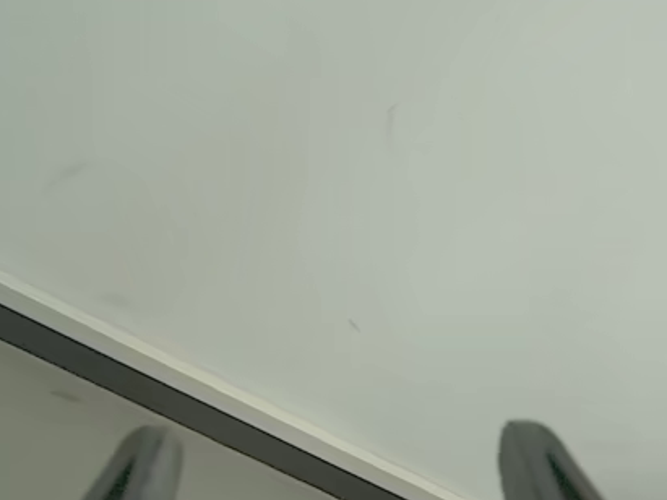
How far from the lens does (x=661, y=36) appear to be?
1.990 feet

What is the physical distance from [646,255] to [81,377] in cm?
53.5

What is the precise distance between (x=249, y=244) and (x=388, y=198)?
0.127 m

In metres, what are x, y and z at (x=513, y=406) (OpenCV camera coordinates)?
(0.176, 0.152, 0.762)

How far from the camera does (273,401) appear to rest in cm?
77.9

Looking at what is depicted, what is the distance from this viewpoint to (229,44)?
2.050 feet

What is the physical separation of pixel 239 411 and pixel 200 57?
13.13 inches

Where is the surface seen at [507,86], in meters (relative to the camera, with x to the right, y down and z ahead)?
(0.130, -0.121, 0.627)

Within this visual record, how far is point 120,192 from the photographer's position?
68.4 cm

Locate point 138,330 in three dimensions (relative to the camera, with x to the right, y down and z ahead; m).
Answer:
(-0.184, 0.076, 0.747)

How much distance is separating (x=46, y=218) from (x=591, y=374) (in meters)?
0.515

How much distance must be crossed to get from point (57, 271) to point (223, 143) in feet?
0.662

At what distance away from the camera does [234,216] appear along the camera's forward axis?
688 mm

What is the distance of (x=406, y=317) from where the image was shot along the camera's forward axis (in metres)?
0.725

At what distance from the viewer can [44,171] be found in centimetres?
67.7

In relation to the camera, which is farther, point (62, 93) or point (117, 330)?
point (117, 330)

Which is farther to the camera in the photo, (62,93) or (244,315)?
(244,315)

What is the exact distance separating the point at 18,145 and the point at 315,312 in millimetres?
287

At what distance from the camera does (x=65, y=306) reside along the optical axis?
736mm

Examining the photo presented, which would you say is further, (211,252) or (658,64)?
(211,252)

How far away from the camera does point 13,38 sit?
0.629m
